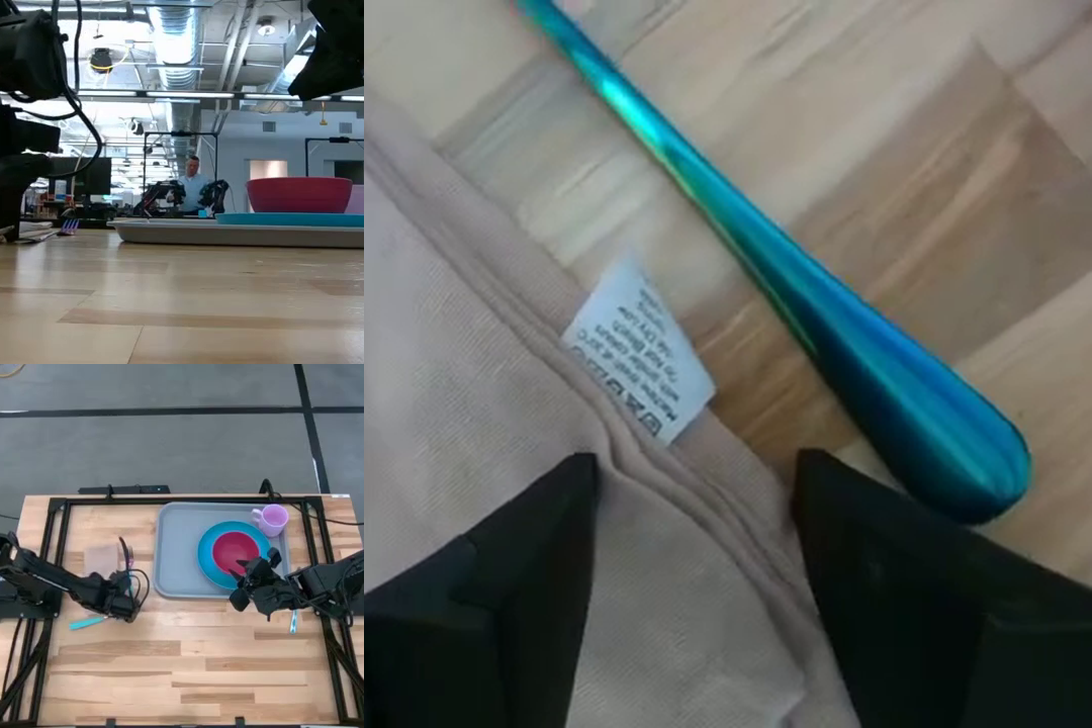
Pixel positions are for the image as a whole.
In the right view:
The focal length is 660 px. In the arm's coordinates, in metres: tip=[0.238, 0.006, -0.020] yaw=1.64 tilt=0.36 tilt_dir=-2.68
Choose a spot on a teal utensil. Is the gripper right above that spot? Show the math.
Teal utensil: pixel (801, 283)
Spot straight below the gripper: (704, 484)
Gap right in the picture ≈ 0.015 m
Gap up in the picture ≈ 0.032 m
Picture right, in the arm's axes = (cos(yaw), sin(yaw)) = (cos(1.64), sin(1.64)) = (-0.069, 0.998)
Picture up, in the arm's axes = (-sin(yaw), cos(yaw)) = (-0.998, -0.069)
Move = gap right × picture right + gap up × picture up = 0.015 × (-0.069, 0.998) + 0.032 × (-0.998, -0.069) = (-0.033, 0.013) m
Goal = tip + move = (0.238, 0.006) + (-0.033, 0.013) = (0.205, 0.019) m
Length of the move = √((-0.033)² + 0.013²) = 0.035 m
Lined up (within 0.02 m)? 0.035 ≥ 0.02, so no
